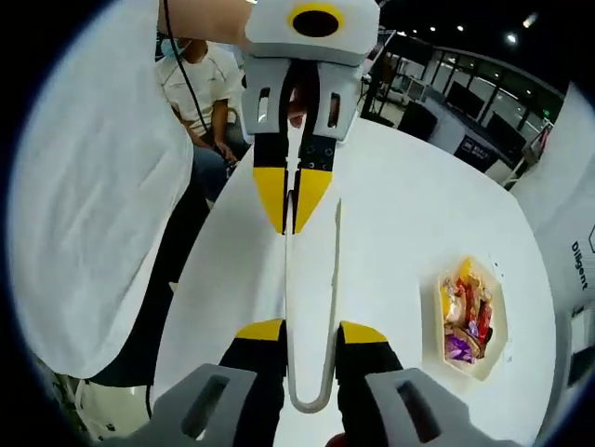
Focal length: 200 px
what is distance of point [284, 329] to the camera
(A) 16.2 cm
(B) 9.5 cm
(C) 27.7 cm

B

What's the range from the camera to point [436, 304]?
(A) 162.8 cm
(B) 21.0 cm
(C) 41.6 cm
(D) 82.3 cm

B

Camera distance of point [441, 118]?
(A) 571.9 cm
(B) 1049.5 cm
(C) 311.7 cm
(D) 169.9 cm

D

